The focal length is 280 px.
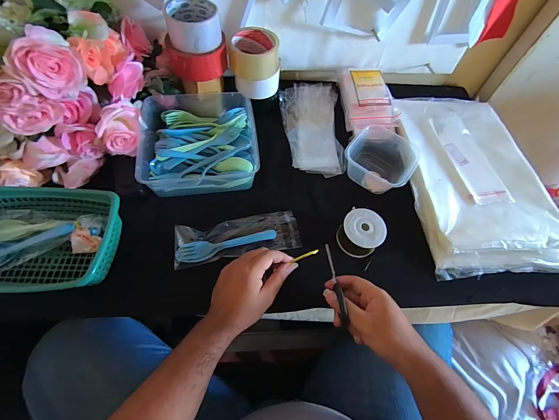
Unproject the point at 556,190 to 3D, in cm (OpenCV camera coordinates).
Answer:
(111.1, -8.2, 111.2)

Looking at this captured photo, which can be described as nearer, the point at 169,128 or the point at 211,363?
the point at 211,363

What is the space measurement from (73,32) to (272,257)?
45.1 centimetres

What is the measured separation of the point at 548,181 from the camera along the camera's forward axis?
3.597 feet

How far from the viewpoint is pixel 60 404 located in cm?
40.9

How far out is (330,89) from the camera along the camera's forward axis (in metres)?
0.617

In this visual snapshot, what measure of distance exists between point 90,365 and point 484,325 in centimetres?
99.8

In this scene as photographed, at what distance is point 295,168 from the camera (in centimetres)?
53.9

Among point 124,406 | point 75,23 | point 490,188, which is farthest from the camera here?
point 490,188

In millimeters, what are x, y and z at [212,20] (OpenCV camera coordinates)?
(-111, -317, 450)

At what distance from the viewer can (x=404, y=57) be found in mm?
622

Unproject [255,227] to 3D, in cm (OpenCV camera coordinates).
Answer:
(-4.1, 2.8, 47.4)

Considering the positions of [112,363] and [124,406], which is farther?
[112,363]

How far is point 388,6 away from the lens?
51.5 cm

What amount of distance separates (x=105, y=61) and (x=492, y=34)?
77.4 cm

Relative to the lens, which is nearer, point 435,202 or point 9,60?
point 9,60

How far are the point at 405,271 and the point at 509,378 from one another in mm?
681

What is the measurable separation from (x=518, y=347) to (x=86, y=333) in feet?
3.618

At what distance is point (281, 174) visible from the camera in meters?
0.532

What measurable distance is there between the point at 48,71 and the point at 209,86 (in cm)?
25.1

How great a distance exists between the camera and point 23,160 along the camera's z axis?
17.66 inches

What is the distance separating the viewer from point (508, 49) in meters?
0.638

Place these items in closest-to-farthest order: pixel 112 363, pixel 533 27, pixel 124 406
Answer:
1. pixel 124 406
2. pixel 112 363
3. pixel 533 27
